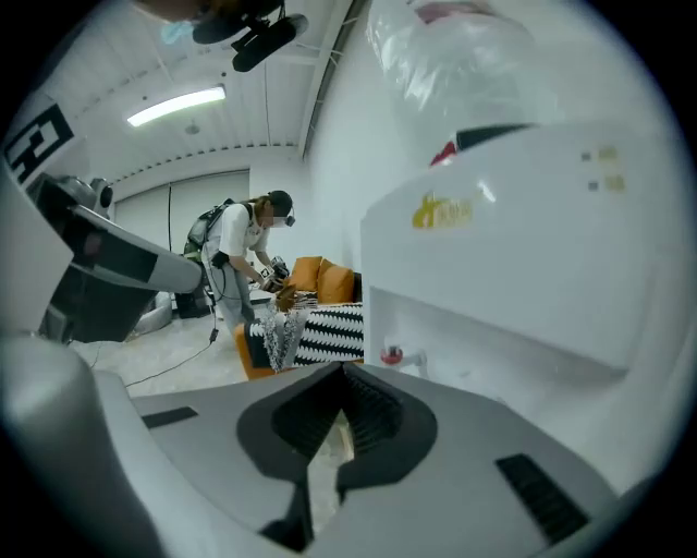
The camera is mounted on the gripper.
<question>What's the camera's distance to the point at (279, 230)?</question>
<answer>Maybe 2.534 meters.</answer>
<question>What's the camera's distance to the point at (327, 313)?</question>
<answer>Maybe 0.619 meters.</answer>
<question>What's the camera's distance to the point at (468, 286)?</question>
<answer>Maybe 0.087 meters.</answer>
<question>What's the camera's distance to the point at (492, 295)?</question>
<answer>Maybe 0.072 meters.</answer>
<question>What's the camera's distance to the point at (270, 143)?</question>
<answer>Maybe 2.280 meters.</answer>
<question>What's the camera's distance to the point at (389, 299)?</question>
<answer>Maybe 0.221 meters.</answer>
